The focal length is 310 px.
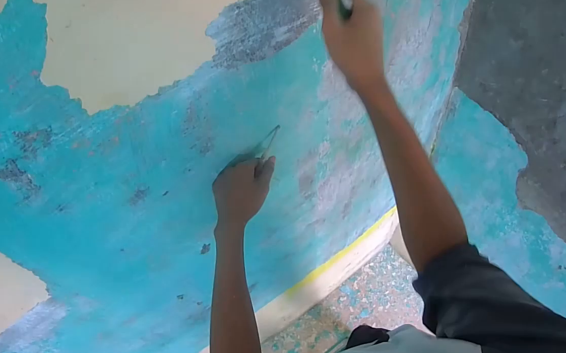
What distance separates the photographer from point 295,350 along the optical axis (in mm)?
1840

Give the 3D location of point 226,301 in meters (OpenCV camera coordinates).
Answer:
(-0.078, 0.178, 0.414)

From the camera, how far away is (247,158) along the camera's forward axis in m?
0.54

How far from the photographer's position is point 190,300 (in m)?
0.76

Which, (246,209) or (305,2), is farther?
(246,209)

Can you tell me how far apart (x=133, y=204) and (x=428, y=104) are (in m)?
0.93

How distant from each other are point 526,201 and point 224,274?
44.88 inches

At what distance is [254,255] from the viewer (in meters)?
0.81

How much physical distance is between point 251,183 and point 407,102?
1.871 ft

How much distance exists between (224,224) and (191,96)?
0.653 ft

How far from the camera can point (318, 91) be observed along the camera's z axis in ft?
1.79

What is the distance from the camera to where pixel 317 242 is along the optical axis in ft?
3.62

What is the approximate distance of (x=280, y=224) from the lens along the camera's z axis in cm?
80.9

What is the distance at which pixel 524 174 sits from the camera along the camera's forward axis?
2.987ft

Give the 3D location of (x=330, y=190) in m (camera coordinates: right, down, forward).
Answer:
(0.134, 0.040, 0.883)

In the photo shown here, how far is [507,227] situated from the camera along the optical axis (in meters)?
1.12

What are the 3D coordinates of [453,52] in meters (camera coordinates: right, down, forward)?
(0.541, -0.389, 0.825)

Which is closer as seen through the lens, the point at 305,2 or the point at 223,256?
the point at 305,2

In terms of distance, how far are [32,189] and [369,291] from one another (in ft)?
6.97

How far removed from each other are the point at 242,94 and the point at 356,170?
21.96 inches
